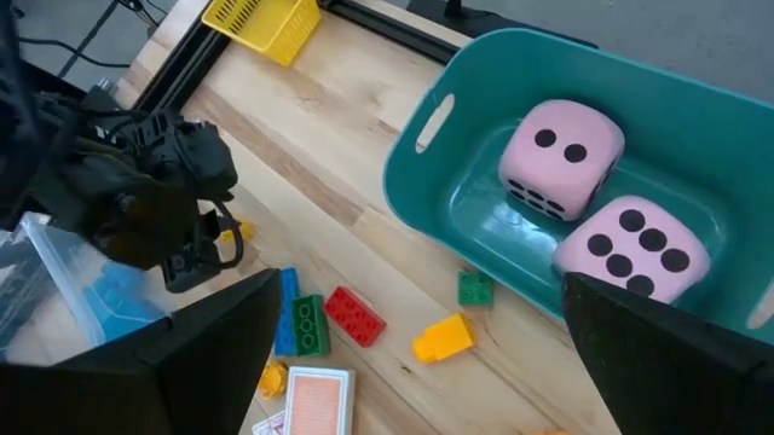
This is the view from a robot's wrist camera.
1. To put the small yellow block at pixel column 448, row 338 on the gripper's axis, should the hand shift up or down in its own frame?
Move the gripper down.
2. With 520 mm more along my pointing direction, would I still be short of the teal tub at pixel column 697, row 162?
no
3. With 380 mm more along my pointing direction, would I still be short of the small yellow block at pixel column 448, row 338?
no
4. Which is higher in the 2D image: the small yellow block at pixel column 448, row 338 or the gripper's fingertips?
In the 2D image, the gripper's fingertips appear higher than the small yellow block at pixel column 448, row 338.
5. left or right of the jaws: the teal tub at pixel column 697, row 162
Right, judging by the image.
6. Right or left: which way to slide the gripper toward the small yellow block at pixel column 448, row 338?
Right, I think.
